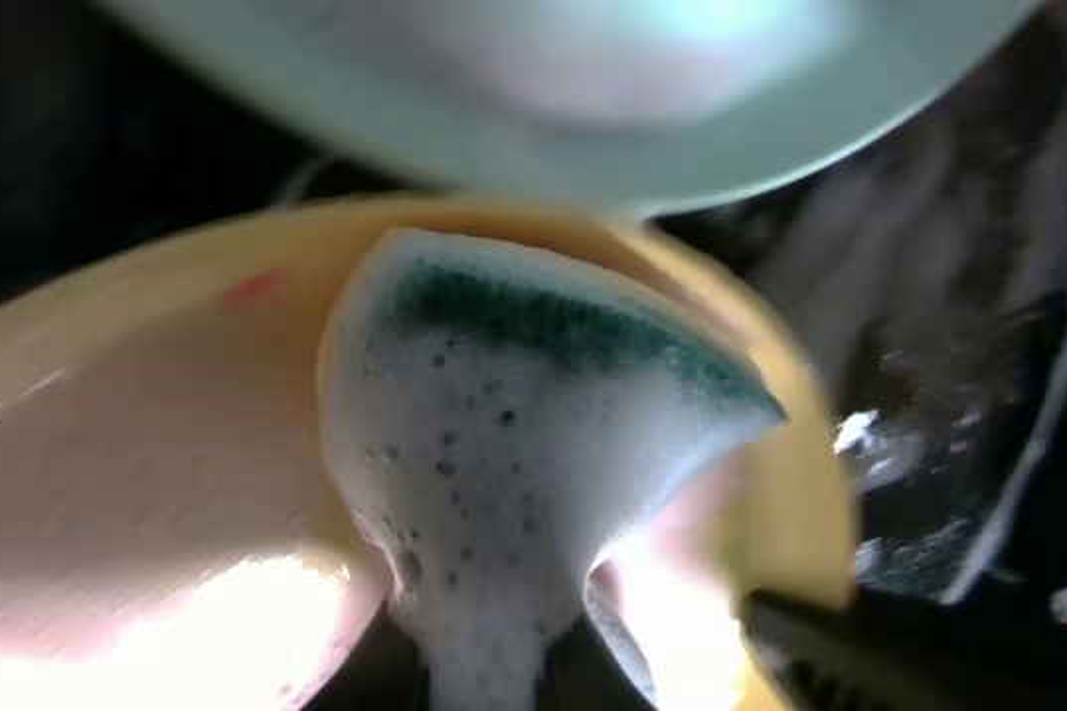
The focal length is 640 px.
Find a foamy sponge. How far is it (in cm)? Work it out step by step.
Location: (536, 401)
Edge pixels: (332, 315), (603, 549)
Span in the image = √((603 − 332)² + (549 − 315)²) = 358 px
True span ≈ 4.3 cm
Distance from the camera = focal length × true span ÷ span in the image = 640 × 4.3 ÷ 358 = 7.7 cm
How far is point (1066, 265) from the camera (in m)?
0.161
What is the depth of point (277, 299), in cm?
7.7
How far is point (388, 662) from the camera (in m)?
0.062
